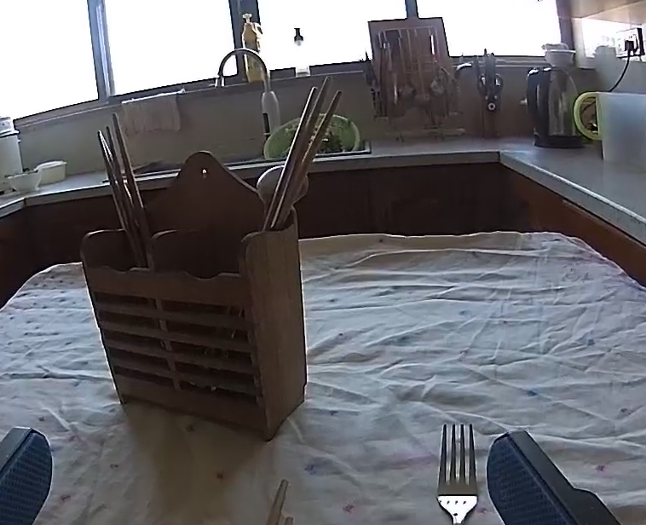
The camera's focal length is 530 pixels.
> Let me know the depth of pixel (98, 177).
It's about 1.61m away.
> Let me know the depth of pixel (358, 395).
It's about 0.38m away.
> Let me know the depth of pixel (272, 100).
It's about 1.75m away.
